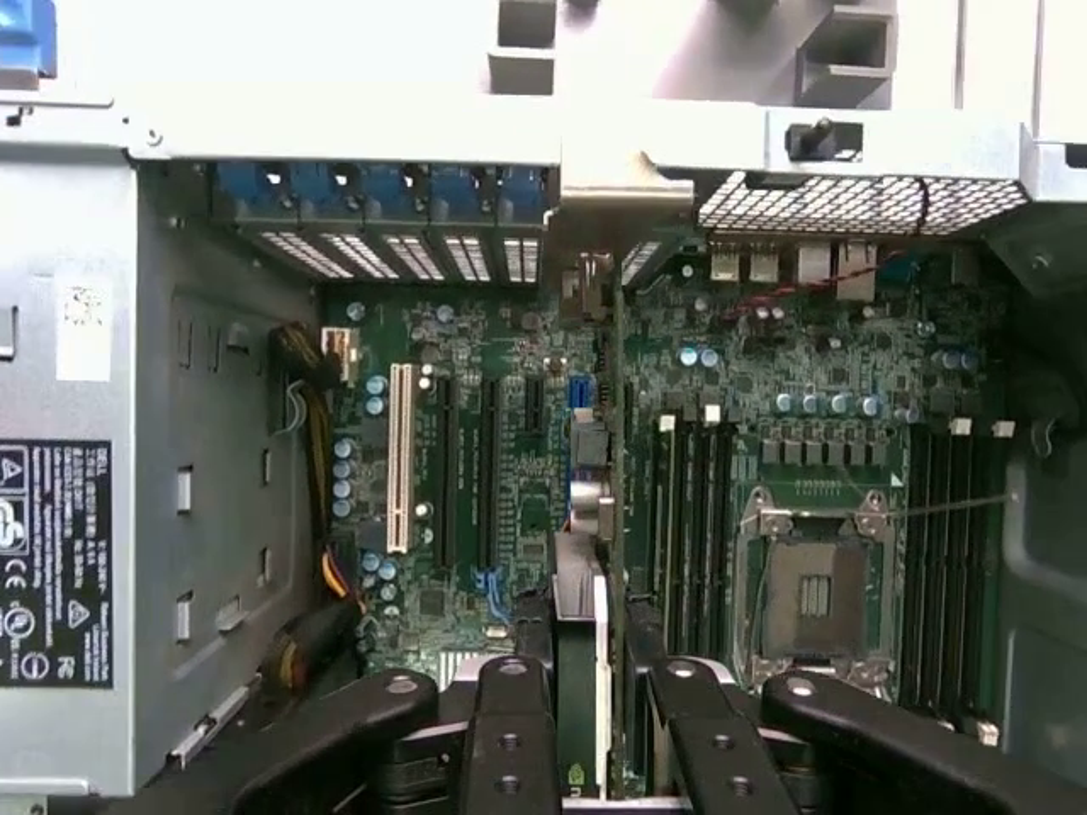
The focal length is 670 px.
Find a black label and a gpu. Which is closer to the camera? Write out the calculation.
Black label: at (51, 561), depth ≈ 16.9 cm
Gpu: at (578, 652), depth ≈ 13.3 cm
Depths: 13.3 < 16.9
Closer: gpu
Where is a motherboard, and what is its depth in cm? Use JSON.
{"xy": [512, 493], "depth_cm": 31.6}
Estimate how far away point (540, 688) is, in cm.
10.0
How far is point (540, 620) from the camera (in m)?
0.135
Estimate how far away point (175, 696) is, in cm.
19.3
